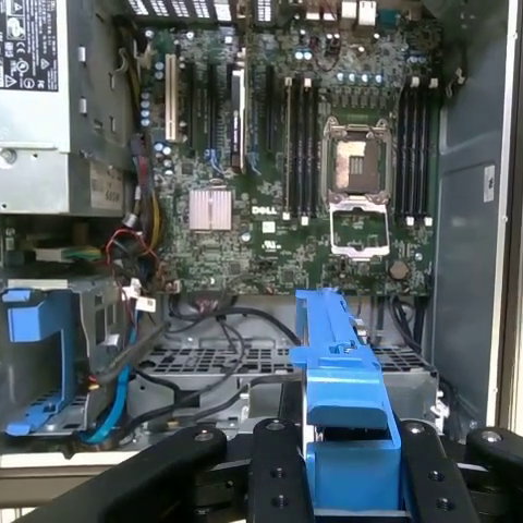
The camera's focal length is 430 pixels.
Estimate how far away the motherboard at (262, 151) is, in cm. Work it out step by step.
Real span ≈ 31.0 cm
Opposite edges: (152, 150), (435, 153)
Span in the image = √((435 − 152)² + (153 − 150)²) = 283 px
Distance = focal length × real span ÷ span in the image = 430 × 31.0 ÷ 283 = 47.1 cm
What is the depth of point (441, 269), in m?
0.48
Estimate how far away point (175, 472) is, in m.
0.09
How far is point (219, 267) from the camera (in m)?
0.48
